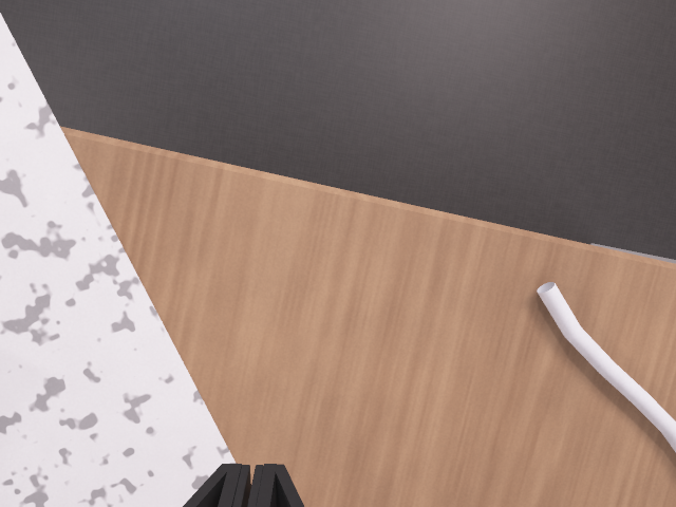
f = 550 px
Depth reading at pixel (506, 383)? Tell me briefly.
The camera is 18.6 centimeters from pixel (506, 383).
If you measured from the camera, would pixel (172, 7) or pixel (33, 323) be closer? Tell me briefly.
Pixel (33, 323) sits closer.
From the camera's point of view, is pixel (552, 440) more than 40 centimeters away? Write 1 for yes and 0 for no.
0
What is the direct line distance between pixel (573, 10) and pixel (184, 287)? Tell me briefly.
About 93.9 centimeters.
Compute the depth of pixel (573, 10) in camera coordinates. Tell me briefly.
Approximately 90.0 centimeters.
